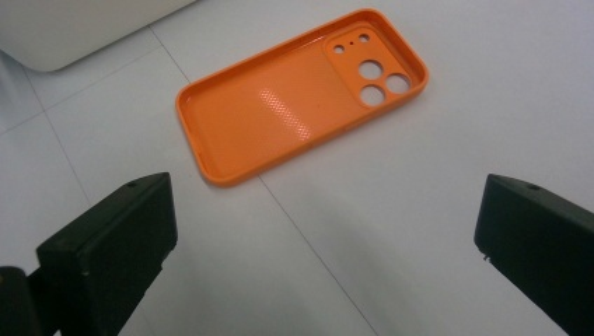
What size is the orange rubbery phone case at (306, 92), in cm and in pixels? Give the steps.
Actual size ≈ 15.6 cm
Opposite edges: (190, 144), (408, 47)
Size in the image = √((408 - 190)² + (144 - 47)²) = 239 px
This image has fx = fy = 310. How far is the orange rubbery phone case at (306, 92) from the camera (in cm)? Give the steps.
Distance = focal length · actual size / size in the image = 310 · 15.6 / 239 = 20.2 cm
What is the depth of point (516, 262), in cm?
7.7
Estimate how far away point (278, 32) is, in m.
0.223
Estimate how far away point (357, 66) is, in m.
0.208
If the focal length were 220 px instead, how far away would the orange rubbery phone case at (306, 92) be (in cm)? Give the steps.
Distance = focal length · actual size / size in the image = 220 · 15.6 / 239 = 14.4 cm
